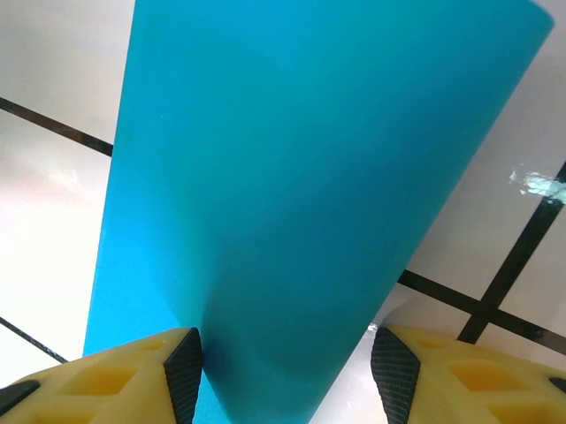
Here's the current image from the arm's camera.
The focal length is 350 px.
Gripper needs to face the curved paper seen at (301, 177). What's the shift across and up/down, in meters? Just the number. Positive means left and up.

[-0.002, 0.044]

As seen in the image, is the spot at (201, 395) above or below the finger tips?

below

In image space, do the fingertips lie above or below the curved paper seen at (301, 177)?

below

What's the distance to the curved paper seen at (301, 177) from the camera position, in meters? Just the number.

0.081

